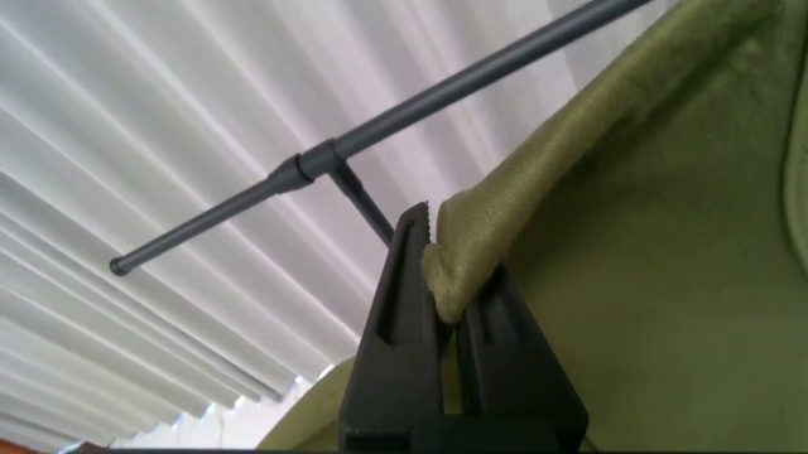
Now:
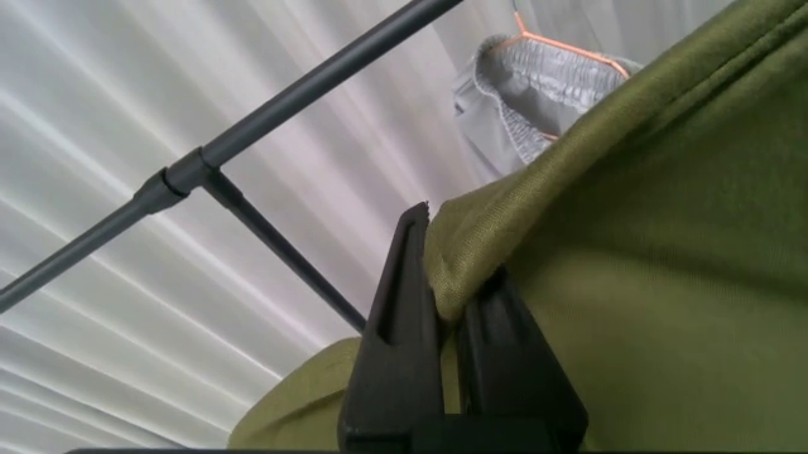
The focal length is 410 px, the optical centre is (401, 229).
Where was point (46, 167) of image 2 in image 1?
[164, 117]
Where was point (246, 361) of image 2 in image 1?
[315, 309]
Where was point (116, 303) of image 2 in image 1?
[210, 243]
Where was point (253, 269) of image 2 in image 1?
[331, 227]
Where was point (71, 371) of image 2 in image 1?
[168, 295]
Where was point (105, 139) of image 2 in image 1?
[216, 95]
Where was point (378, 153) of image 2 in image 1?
[466, 130]
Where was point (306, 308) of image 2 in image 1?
[375, 269]
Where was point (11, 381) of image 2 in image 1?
[124, 296]
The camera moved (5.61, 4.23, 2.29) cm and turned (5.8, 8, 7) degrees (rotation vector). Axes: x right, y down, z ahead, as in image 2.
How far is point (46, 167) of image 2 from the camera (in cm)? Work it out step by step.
Match in image 1: (164, 117)
Lens distortion: too large to triangulate
Estimated depth ~ 91.0 cm
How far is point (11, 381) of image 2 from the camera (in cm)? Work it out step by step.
Match in image 1: (124, 296)
Lens distortion: small
Corrected for the turn = (124, 296) rotated by (-5.8, -8, -7) degrees = (37, 392)
Parallax in x = 37 - 11 = 26 px
Pixels from centre = 37 - 401 = -364 px
Depth = (focal length * move right - pixels from centre * move ahead) / parallax = (410 * 5.61 - (-364) * 2.29) / 26 = (2300.1 - (-833.56)) / 26 = 3133.66 / 26 = 120.5 cm
